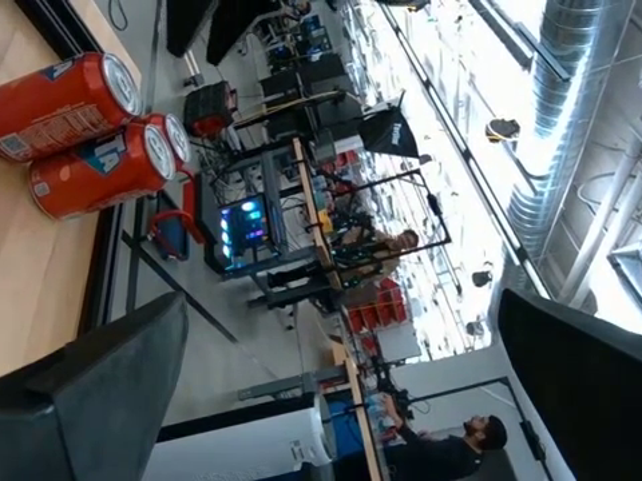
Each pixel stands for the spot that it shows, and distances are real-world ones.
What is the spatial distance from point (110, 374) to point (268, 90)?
13.609 feet

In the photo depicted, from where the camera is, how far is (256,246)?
10.420ft

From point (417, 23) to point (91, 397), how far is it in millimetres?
5543

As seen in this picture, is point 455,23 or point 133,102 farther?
point 455,23

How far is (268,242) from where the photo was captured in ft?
10.279

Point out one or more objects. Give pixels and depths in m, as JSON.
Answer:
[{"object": "red cans", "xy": [72, 127], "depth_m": 0.355}]

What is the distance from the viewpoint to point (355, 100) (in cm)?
343.4

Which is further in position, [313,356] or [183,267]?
[313,356]

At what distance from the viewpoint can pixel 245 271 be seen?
3.211 metres

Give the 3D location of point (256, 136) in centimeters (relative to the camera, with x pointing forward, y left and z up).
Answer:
(381.1, 57.8, 91.6)

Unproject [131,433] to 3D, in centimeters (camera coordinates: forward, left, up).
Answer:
(7.8, 3.5, -3.6)

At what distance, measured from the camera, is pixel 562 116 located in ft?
10.625

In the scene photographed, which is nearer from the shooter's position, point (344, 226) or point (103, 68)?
point (103, 68)

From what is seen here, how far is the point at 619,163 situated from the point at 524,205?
36.51 inches

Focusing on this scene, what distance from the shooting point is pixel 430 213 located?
4436mm

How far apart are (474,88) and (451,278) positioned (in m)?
1.938

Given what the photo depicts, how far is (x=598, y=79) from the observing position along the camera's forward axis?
2990 millimetres

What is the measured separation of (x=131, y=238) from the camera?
227.1 cm
